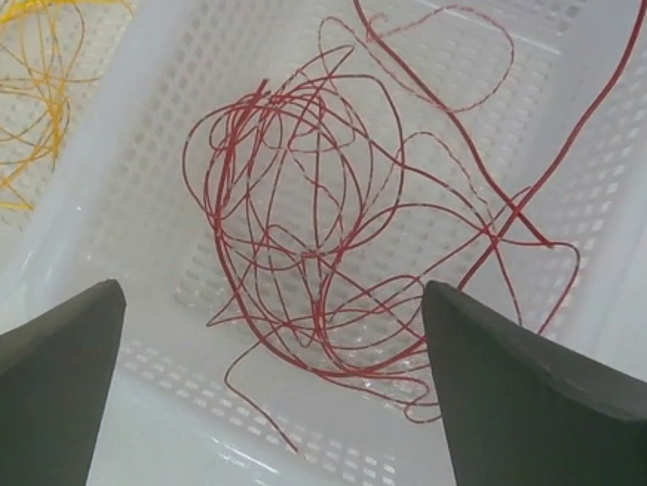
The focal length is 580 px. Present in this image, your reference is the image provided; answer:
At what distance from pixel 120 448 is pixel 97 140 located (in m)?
0.21

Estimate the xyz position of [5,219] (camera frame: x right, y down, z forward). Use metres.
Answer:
(-0.232, -0.018, 0.412)

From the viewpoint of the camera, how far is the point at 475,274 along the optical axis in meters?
0.40

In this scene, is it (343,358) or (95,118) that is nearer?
(95,118)

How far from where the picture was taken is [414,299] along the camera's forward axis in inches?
15.74

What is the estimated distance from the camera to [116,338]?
147 mm

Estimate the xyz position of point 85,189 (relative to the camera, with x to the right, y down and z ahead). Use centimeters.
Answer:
(-12.9, -3.0, 31.0)

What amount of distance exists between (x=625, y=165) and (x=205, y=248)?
256 mm

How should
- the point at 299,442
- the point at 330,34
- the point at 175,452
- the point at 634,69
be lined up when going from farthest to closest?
the point at 330,34 → the point at 175,452 → the point at 634,69 → the point at 299,442

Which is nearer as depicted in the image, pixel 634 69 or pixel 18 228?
pixel 634 69

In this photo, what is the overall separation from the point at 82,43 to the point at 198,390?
283mm

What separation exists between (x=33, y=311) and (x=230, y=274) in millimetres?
137

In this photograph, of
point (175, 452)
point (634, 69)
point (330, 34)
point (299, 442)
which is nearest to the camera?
point (299, 442)

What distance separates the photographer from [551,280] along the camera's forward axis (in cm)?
33.2

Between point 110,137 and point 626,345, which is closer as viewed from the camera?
point 110,137

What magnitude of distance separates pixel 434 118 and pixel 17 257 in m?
0.28

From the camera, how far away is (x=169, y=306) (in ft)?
1.31

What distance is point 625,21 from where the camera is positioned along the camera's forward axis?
0.37 m

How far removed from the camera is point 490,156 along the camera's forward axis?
1.357ft

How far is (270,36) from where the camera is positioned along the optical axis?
0.42 m

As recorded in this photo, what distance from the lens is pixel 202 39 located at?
0.35 metres

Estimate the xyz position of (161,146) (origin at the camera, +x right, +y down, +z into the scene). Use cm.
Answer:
(-9.8, -6.0, 35.2)

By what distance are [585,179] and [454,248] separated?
9.3 cm
